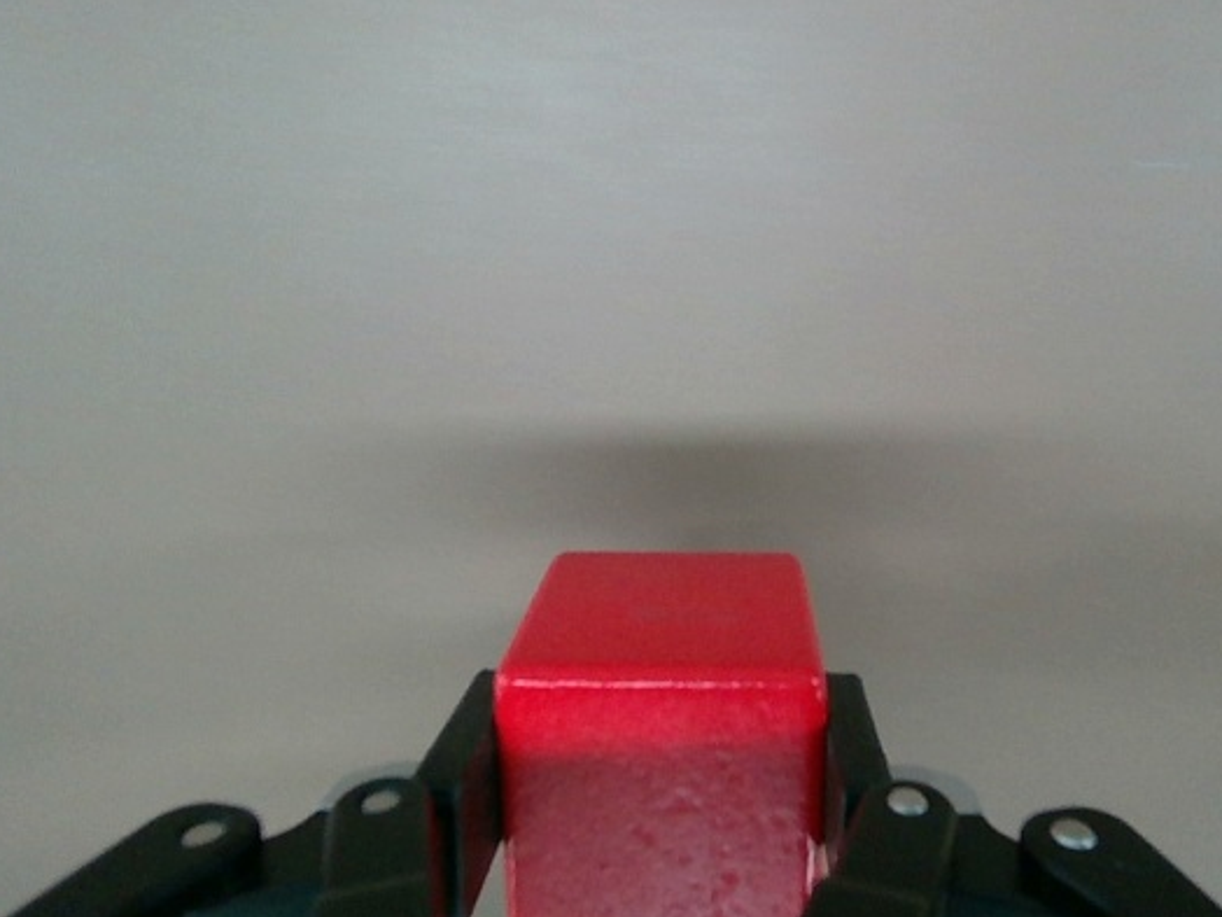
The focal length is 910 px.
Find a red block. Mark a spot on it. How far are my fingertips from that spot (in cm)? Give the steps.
Where the fingertips would meet: at (666, 720), depth ≈ 16.4 cm
Red block: at (661, 677), depth ≈ 13.1 cm
Forward = object depth - fingertip depth = 13.1 - 16.4 = -3.3 cm
Right of the fingertips ≈ 0.1 cm
Down from the fingertips ≈ -1.9 cm
Distance = sqrt(forward^2 + right^2 + down^2) = sqrt((-3.3)^2 + 0.1^2 + (-1.9)^2) = 3.8 cm
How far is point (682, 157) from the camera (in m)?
0.273
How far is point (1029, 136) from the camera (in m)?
0.279
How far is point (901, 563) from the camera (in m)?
0.295
